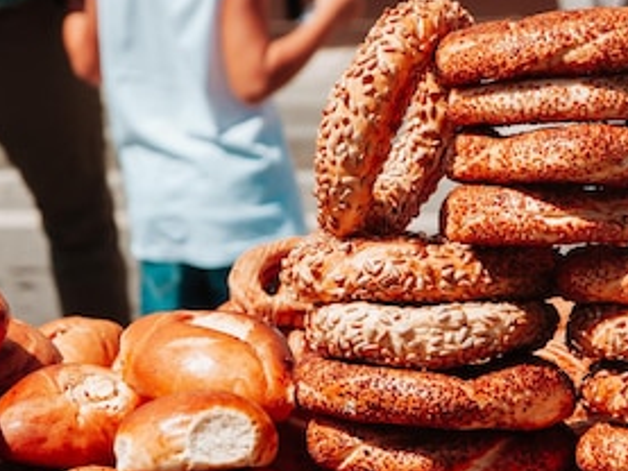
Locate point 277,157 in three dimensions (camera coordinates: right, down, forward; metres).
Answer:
(-0.09, -0.19, 5.10)

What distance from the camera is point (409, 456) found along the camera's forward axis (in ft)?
8.97

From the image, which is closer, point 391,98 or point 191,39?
point 391,98

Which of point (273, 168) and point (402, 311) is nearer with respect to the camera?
point (402, 311)

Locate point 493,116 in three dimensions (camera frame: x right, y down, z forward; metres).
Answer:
(0.23, -0.15, 2.72)

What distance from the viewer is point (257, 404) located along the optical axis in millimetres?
2820

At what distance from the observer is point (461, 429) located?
2.72 meters

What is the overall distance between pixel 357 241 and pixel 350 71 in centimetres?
22

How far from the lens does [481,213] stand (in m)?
2.69

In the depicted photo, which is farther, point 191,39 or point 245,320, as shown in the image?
point 191,39

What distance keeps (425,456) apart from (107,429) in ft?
1.46

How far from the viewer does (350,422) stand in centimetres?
281

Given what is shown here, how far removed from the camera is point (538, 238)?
2.67 m

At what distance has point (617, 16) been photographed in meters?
2.67

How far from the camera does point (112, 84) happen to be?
5.13m

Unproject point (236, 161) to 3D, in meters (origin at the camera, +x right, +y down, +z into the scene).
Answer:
(-0.18, -0.17, 5.04)

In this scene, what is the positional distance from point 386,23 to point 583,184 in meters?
0.36

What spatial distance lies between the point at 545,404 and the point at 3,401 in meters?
0.74

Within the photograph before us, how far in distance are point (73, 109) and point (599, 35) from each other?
3.34m

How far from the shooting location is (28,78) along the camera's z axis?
5.73 metres

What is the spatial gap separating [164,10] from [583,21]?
2.43 m
